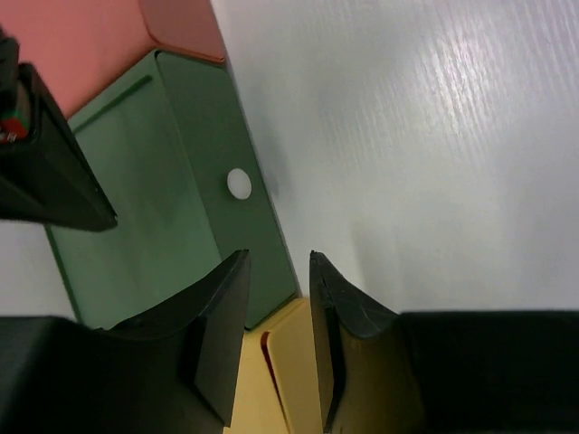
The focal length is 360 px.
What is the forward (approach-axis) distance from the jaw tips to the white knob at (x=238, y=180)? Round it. 10 cm
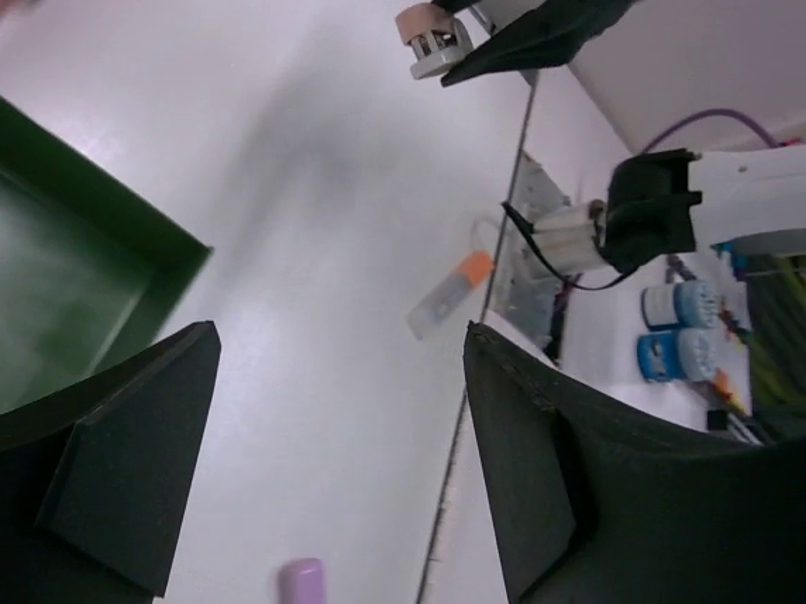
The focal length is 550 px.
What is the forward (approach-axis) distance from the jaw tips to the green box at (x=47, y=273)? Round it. 10 cm
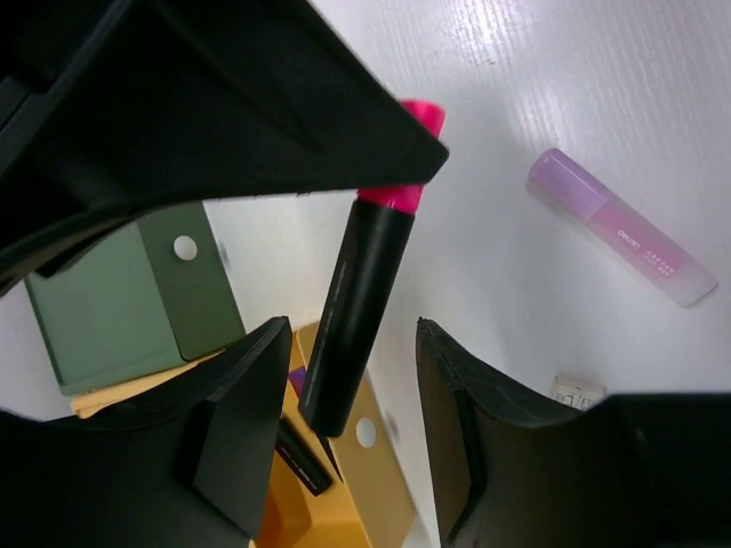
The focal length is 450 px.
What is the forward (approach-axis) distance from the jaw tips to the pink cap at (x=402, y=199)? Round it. 2 cm
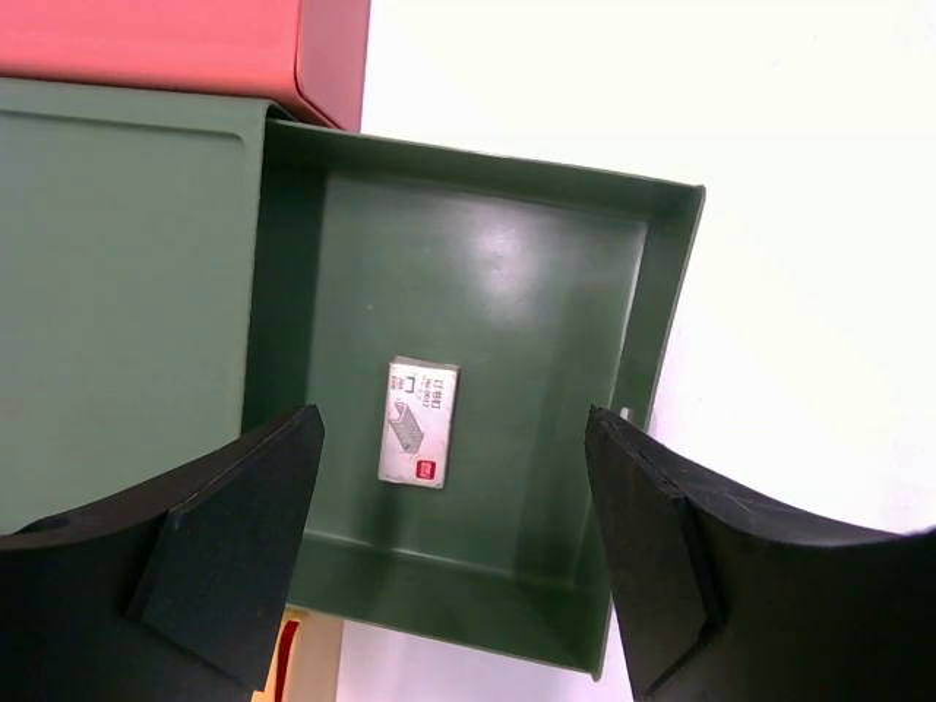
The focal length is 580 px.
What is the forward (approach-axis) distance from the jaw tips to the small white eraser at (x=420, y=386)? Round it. 7 cm
